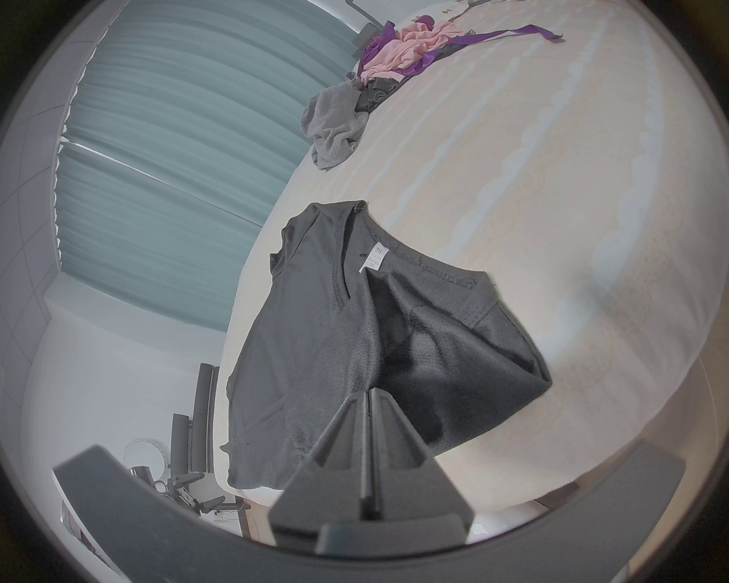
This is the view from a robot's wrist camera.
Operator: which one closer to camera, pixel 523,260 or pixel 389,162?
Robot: Out of pixel 523,260 and pixel 389,162, closest to the camera is pixel 523,260.
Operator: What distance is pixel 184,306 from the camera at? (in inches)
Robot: The depth of pixel 184,306 is 72in.
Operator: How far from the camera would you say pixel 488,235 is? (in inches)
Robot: Relative to the camera, pixel 488,235 sits at a depth of 4in.
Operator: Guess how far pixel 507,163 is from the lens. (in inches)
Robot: Seen from the camera, pixel 507,163 lies at a depth of 4in.
